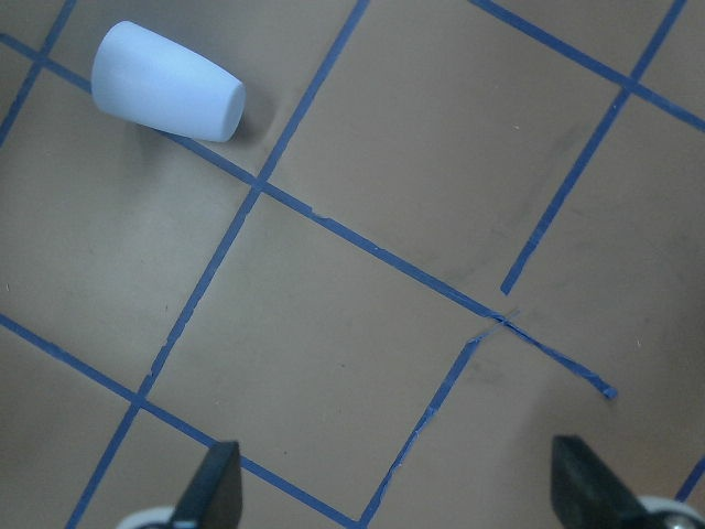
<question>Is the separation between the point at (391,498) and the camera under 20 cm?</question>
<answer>no</answer>
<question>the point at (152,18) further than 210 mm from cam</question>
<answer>yes</answer>
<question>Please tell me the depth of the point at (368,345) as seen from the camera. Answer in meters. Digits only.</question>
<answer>0.477</answer>
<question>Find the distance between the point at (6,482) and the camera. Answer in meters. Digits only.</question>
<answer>0.504</answer>
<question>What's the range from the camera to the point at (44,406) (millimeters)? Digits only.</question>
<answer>497</answer>
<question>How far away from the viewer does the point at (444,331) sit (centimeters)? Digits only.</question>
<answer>47.3</answer>
